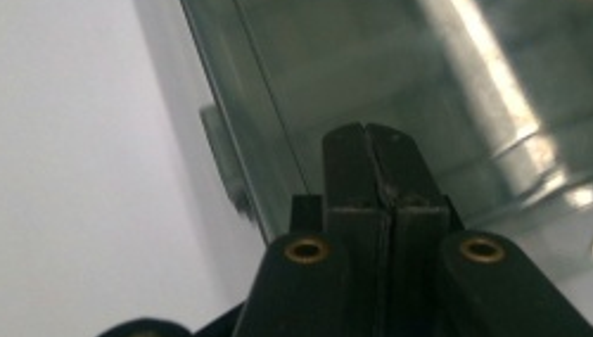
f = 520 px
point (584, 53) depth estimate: 16.4 cm
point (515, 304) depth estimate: 6.1 cm
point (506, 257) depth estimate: 7.0 cm
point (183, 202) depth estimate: 16.8 cm
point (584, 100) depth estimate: 16.1 cm
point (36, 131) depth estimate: 17.8 cm
